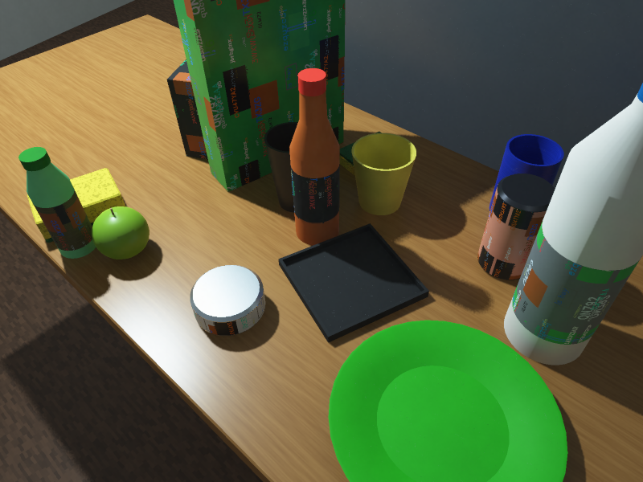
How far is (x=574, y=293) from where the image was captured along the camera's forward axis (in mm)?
473

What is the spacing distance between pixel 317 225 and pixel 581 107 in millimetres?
449

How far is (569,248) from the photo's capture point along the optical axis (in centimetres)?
44.8

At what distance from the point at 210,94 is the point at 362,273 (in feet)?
0.987

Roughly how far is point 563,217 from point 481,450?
23.2 cm

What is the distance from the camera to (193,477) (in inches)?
53.63

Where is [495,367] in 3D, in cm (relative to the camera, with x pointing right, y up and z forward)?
(18.4, -13.4, 54.1)

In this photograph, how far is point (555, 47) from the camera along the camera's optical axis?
74.9 cm

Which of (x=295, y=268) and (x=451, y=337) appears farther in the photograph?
(x=295, y=268)

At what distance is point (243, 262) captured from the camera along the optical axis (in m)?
0.670

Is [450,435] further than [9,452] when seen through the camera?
No

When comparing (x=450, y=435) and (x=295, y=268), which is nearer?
(x=450, y=435)

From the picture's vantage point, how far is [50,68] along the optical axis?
3.498ft

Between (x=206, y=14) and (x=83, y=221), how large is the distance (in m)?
0.302

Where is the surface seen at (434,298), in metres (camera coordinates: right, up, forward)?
(0.137, -0.070, 0.622)

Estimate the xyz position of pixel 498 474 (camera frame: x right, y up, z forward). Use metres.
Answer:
(0.163, -0.215, 0.471)

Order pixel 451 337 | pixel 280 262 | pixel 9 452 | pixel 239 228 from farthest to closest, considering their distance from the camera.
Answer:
pixel 9 452 → pixel 239 228 → pixel 280 262 → pixel 451 337

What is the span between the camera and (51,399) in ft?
5.018

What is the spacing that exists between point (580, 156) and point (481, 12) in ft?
1.567

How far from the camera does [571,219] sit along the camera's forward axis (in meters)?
0.434

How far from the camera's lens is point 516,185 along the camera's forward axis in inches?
22.78

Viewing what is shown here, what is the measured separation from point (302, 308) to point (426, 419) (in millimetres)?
192

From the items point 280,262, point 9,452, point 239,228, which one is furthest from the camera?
point 9,452
